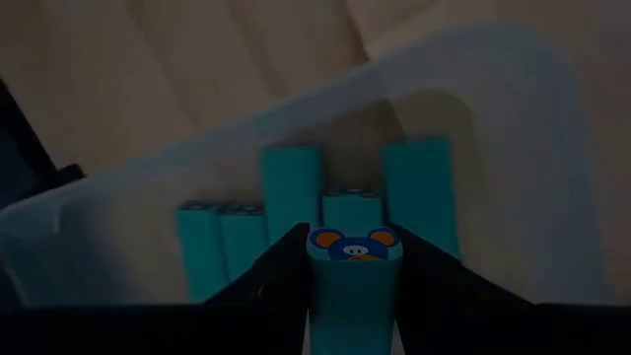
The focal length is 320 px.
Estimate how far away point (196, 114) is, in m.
0.162
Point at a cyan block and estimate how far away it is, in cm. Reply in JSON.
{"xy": [415, 159], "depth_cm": 12.2}
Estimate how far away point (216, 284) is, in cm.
15.6
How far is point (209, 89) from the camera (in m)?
0.157
